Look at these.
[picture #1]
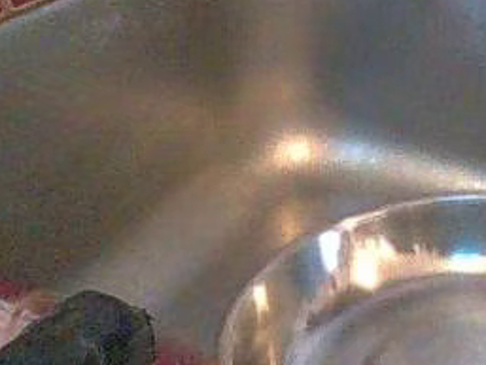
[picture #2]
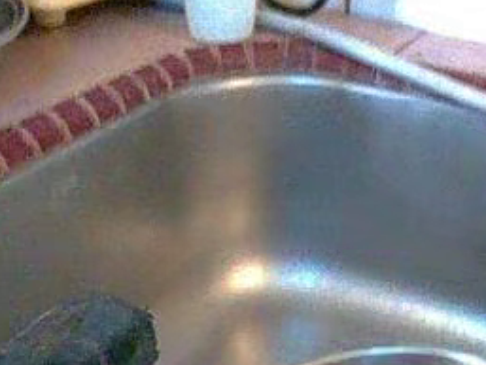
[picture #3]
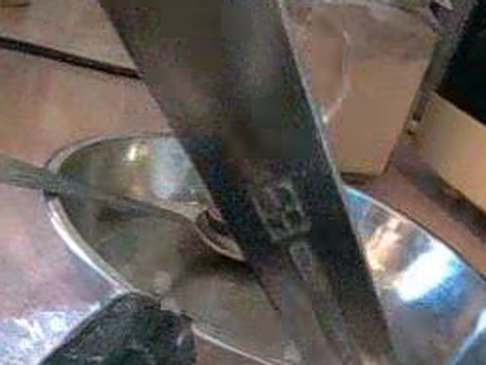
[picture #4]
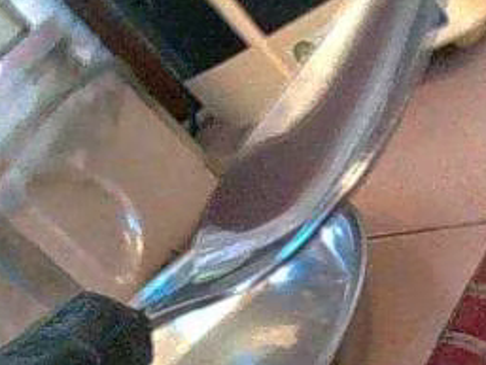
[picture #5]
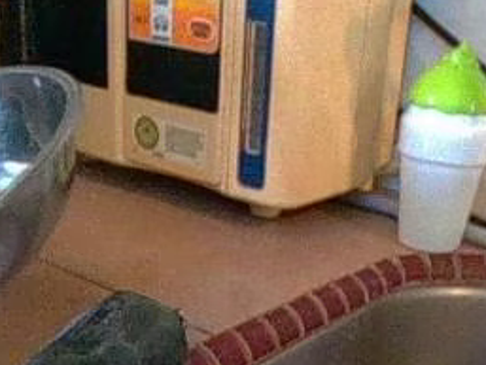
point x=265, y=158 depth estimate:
42.2 centimetres
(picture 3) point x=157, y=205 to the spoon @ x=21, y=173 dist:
7.6 centimetres
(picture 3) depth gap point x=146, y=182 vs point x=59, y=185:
6.1 centimetres
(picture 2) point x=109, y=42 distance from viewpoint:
45.3 centimetres
